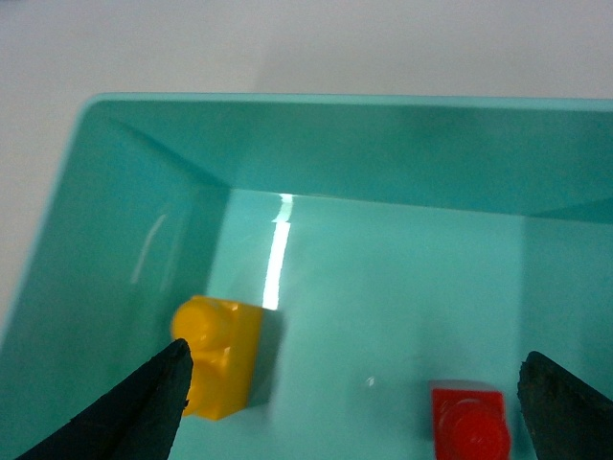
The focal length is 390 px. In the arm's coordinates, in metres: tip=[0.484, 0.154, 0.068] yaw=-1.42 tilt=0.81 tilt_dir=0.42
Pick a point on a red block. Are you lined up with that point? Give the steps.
Red block: pixel (469, 425)
Spot straight below the gripper: (386, 332)
Error right in the image ≈ 0.037 m
Error up in the image ≈ -0.037 m
Image right, in the arm's axes = (cos(yaw), sin(yaw)) = (cos(-1.42), sin(-1.42)) = (0.150, -0.989)
Image up, in the arm's axes = (-sin(yaw), cos(yaw)) = (0.989, 0.150)
Move = error right × image right + error up × image up = 0.037 × (0.150, -0.989) + (-0.037) × (0.989, 0.150) = (-0.031, -0.042) m
Target = tip + move = (0.484, 0.154) + (-0.031, -0.042) = (0.453, 0.112) m
Distance to move = √((-0.031)² + (-0.042)²) = 0.052 m
Lined up (within 0.02 m)? 0.052 ≥ 0.02, so no
